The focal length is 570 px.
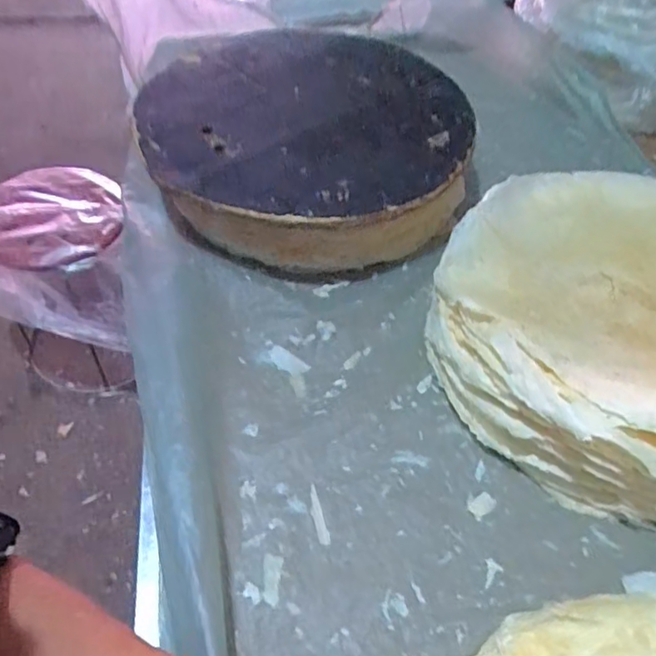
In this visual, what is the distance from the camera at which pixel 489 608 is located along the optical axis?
1.483 feet

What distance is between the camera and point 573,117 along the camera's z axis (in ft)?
2.876

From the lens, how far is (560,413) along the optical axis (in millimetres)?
446

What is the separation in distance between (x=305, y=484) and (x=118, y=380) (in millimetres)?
1273

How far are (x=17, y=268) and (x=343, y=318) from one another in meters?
0.860

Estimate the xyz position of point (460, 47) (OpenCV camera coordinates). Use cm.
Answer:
(21.9, -46.1, 93.6)

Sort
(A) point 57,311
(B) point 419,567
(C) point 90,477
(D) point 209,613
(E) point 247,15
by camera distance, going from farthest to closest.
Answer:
(C) point 90,477 > (A) point 57,311 > (E) point 247,15 > (B) point 419,567 > (D) point 209,613

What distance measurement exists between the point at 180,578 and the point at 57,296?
933 millimetres

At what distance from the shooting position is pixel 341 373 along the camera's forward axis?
58.9 cm

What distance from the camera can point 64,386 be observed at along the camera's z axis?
4.885 feet

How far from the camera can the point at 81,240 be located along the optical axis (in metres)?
1.190

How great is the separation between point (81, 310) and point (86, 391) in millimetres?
364

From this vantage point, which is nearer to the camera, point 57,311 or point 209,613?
point 209,613

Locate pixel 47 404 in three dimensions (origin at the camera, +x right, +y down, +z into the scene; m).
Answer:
(-0.729, 0.198, 1.480)

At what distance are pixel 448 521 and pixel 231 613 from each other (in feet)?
0.641

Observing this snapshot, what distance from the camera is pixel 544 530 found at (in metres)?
0.497

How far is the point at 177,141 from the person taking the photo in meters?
0.677

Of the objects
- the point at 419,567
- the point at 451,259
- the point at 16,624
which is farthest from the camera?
the point at 451,259

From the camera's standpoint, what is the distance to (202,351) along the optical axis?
578 mm

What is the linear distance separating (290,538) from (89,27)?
2.106 metres

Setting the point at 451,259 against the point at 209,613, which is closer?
the point at 209,613

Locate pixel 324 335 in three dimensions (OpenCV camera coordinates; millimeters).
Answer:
(-4, 8, 611)

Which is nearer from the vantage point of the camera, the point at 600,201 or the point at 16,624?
the point at 16,624
